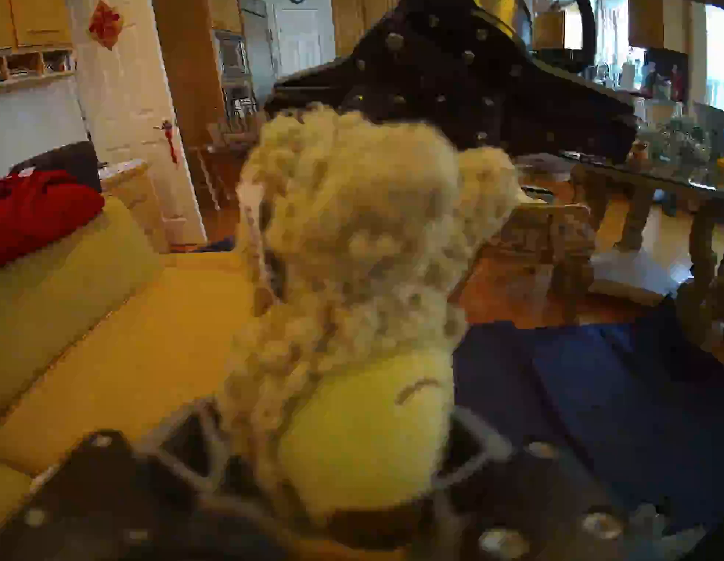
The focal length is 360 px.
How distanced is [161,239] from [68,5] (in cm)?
176.3

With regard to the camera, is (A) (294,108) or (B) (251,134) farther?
(B) (251,134)

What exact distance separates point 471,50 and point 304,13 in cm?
547.4

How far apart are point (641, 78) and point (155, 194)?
196.20 inches

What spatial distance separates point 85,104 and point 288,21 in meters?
3.275

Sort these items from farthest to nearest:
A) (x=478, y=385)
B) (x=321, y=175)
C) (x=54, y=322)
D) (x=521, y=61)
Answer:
(x=478, y=385), (x=54, y=322), (x=521, y=61), (x=321, y=175)

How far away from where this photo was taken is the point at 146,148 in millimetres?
2281

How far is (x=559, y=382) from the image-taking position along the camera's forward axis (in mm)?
1262

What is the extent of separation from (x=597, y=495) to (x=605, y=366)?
60.12 inches

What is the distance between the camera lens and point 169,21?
2785 mm

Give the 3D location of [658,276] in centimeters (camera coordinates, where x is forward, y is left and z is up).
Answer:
(171.5, -151.6, 2.0)

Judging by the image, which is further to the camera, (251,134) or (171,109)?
(251,134)

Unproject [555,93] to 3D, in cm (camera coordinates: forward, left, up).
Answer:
(12.0, -6.9, 6.5)

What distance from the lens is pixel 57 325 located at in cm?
57.6

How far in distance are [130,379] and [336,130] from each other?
23.24 inches

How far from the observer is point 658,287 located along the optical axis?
1.633 meters

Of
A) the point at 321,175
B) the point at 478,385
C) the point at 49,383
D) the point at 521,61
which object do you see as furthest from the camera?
the point at 478,385

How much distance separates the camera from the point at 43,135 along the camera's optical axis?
1826 mm

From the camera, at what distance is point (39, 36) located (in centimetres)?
143.6

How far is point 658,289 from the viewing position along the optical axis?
1.623 meters

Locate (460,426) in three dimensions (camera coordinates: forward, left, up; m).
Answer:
(0.087, -0.025, -0.036)

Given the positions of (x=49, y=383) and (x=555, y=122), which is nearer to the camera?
(x=555, y=122)

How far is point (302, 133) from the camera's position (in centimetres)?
7.1
